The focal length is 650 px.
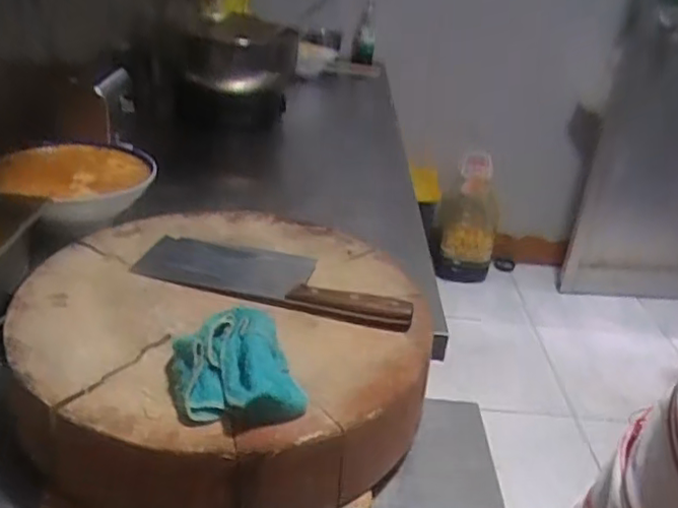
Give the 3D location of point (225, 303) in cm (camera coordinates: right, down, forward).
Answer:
(-11.6, 5.0, 66.8)

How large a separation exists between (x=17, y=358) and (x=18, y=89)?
1.905ft

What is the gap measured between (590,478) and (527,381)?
0.366 meters

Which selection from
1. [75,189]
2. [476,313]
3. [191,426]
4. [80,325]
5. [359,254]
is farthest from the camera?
[476,313]

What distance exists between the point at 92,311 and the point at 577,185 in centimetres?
239.9

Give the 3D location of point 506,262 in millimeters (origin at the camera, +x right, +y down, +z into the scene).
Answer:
(655, 34, 2541)

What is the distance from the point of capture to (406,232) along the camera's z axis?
1.319 meters

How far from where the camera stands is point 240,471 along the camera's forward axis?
0.500 metres

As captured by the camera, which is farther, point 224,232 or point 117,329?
point 224,232

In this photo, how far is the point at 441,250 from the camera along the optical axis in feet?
7.925

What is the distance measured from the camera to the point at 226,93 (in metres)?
1.453

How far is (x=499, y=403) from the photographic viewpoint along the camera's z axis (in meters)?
1.906

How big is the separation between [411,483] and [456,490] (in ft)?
0.143

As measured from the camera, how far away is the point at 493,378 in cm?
197.1

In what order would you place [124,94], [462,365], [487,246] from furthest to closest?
[487,246], [462,365], [124,94]

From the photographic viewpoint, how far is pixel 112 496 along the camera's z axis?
51.7cm

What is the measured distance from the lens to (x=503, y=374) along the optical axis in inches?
79.34

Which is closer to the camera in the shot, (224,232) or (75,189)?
(224,232)

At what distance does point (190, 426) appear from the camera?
1.663 ft

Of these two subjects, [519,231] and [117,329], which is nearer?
[117,329]

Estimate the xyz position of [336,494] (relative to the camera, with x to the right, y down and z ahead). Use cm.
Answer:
(-0.2, 20.3, 55.0)

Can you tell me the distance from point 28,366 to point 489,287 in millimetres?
2032

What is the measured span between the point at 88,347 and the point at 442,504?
35.4 centimetres
